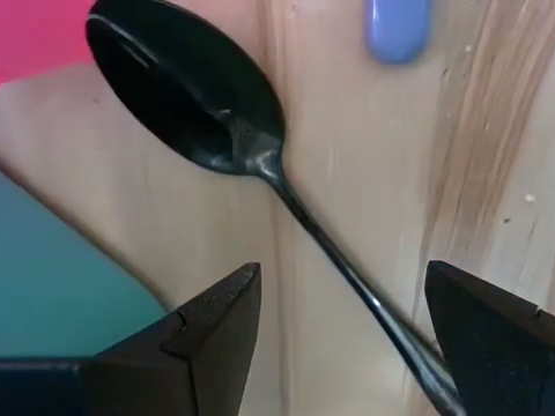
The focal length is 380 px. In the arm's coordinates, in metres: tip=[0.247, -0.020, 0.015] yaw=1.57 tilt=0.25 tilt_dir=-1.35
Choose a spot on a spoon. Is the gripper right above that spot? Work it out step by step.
Spoon: pixel (186, 80)
Going straight down, the gripper lands at: (357, 231)
Gap right in the picture ≈ -0.051 m
Gap up in the picture ≈ 0.053 m
Picture right, in the arm's axes = (cos(yaw), sin(yaw)) = (cos(1.57), sin(1.57)) = (0.001, 1.000)
Picture up, in the arm's axes = (-sin(yaw), cos(yaw)) = (-1.000, 0.001)
Move = gap right * picture right + gap up * picture up = -0.051 * (0.001, 1.000) + 0.053 * (-1.000, 0.001) = (-0.053, -0.051) m
New position = tip + move = (0.247, -0.020) + (-0.053, -0.051) = (0.194, -0.071) m
Length of the move = sqrt((-0.053)^2 + (-0.051)^2) = 0.074 m
Lined up (within 0.02 m)? 0.074 >= 0.02, so no
